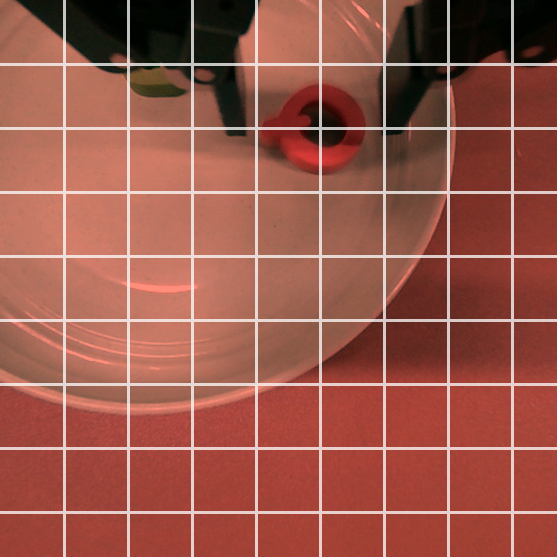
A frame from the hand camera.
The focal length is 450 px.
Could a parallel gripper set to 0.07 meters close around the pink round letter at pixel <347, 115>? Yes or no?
Yes

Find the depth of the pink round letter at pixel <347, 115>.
I'd say 0.163 meters.

